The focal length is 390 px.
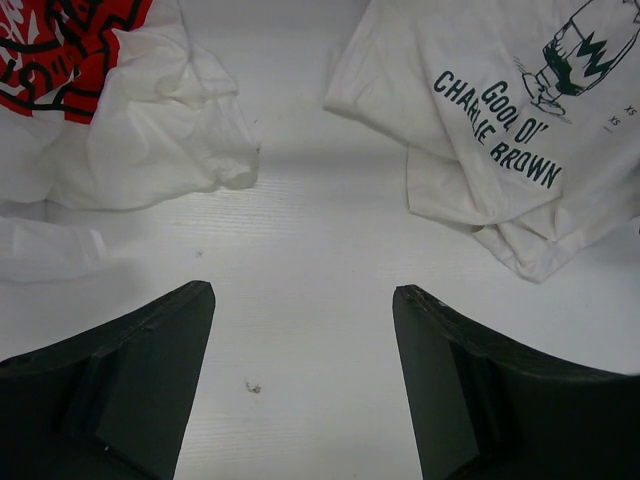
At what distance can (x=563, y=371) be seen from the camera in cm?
6.7

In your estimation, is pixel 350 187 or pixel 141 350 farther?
pixel 350 187

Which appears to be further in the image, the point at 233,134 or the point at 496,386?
the point at 233,134

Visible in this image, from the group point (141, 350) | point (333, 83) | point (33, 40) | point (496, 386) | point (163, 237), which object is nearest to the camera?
point (496, 386)

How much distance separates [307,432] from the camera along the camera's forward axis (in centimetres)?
43.0

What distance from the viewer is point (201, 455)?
416 millimetres

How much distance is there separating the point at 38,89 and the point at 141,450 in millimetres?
410

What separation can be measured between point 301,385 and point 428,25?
480 mm

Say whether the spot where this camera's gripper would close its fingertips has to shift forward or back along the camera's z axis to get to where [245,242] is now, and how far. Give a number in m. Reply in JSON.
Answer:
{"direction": "forward", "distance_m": 0.300}

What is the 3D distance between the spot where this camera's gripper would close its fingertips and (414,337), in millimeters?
47

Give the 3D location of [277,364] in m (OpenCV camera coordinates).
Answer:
(-0.043, 0.132, 0.436)

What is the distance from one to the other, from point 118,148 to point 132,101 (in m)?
0.054

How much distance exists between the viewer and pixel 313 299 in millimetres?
449

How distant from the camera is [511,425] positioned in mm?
64

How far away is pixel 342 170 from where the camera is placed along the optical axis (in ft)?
1.549

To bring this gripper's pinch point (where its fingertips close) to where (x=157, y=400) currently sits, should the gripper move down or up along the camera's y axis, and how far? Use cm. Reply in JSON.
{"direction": "down", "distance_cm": 2.2}

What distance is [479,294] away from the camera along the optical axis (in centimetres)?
46.9

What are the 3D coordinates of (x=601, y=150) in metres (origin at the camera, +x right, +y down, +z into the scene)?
(0.378, -0.127, 0.511)

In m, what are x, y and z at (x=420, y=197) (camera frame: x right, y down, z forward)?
(0.127, -0.059, 0.476)

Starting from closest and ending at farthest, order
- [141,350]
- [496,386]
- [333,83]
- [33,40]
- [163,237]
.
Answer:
1. [496,386]
2. [141,350]
3. [33,40]
4. [163,237]
5. [333,83]

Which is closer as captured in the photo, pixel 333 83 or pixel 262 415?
pixel 262 415

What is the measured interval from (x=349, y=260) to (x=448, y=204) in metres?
0.141

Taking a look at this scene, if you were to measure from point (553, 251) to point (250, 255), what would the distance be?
374mm

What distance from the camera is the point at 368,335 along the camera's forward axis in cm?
45.0

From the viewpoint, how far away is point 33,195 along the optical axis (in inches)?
15.50

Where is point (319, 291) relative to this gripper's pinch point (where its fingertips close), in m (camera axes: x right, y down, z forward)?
(0.009, 0.035, 0.302)

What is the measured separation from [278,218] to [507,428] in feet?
1.327
